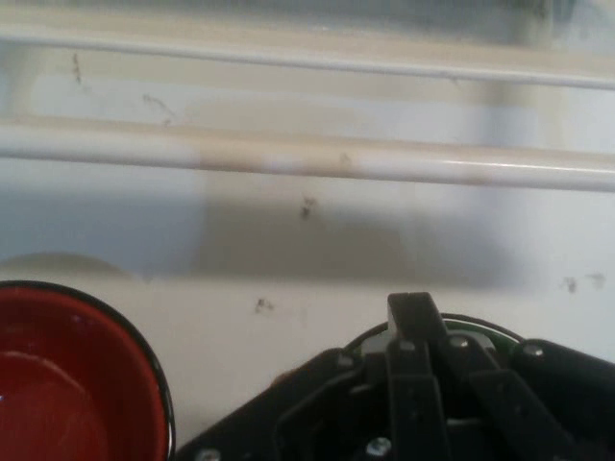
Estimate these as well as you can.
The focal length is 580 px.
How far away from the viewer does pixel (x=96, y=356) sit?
About 28.9 cm from the camera.
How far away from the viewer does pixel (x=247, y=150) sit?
About 25.5 cm from the camera.
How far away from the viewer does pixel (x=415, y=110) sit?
About 43.0 cm from the camera.
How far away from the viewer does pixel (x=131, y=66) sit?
About 42.0 cm from the camera.
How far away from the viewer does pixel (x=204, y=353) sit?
About 33.3 cm from the camera.
